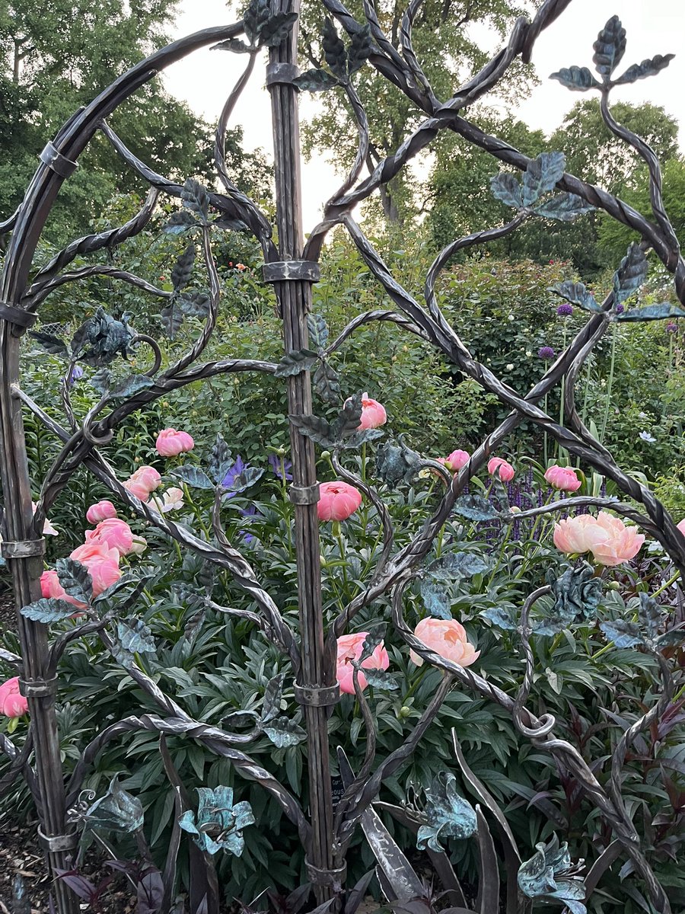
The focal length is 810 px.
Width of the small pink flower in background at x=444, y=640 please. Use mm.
Somewhere near 134 mm.

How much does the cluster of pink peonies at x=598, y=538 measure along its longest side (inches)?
It measures roughly 7.6 in.

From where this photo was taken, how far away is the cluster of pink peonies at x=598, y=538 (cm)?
Looks like 176.6 cm.

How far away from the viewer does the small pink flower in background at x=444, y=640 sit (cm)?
155.0 cm or so.

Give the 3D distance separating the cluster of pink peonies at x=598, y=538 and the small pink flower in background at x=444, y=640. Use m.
They're about 0.456 m apart.

